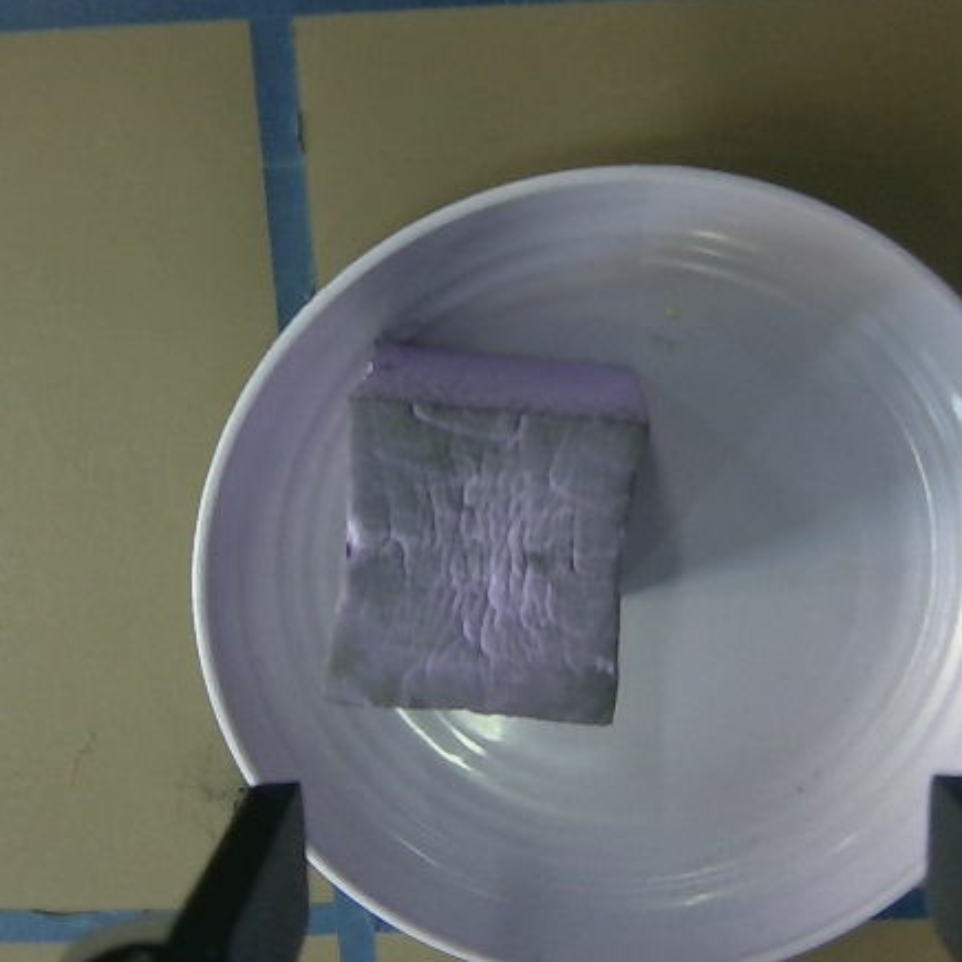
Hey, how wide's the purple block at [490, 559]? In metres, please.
approximately 0.05 metres
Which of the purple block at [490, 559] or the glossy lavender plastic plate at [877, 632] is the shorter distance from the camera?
the purple block
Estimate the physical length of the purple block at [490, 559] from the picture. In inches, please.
approximately 3 inches
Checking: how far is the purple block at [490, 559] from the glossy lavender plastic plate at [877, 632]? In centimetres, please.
approximately 11 centimetres
